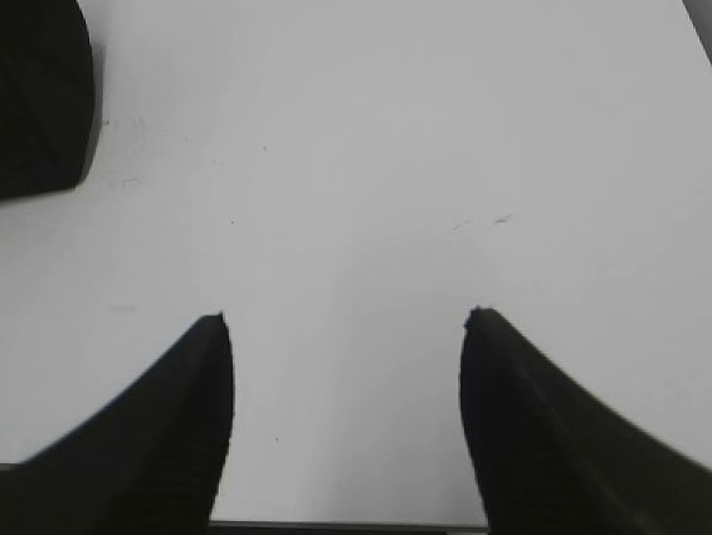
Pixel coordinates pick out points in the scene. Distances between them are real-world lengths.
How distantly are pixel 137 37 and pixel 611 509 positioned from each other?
509 mm

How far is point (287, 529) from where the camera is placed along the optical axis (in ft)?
1.018

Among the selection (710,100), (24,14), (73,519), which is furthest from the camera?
(710,100)

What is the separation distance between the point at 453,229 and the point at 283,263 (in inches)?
4.26

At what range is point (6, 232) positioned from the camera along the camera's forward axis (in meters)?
0.391

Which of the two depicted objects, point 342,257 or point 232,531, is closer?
point 232,531

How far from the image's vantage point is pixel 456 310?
36.0 centimetres

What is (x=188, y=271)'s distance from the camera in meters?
0.375

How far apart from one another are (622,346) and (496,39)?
0.848 ft

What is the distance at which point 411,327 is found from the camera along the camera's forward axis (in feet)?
1.163

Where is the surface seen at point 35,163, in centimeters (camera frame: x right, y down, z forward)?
(-19.9, -6.5, 38.3)

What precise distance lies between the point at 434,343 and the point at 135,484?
28.9 centimetres

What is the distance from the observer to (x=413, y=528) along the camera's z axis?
0.307m

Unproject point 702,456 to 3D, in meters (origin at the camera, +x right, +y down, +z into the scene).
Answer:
(0.174, 0.095, 0.319)

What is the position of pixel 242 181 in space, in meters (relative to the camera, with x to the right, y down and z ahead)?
(-0.076, -0.057, 0.409)

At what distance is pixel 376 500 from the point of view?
1.018 feet

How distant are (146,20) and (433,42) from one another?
0.761 ft

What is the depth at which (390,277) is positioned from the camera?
371 millimetres

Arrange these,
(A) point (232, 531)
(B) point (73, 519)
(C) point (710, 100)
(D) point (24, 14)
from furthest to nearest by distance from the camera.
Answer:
(C) point (710, 100), (D) point (24, 14), (A) point (232, 531), (B) point (73, 519)

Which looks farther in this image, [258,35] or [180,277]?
[258,35]

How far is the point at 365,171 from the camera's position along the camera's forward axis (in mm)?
412

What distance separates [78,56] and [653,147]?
401 mm

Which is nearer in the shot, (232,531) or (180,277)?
(232,531)
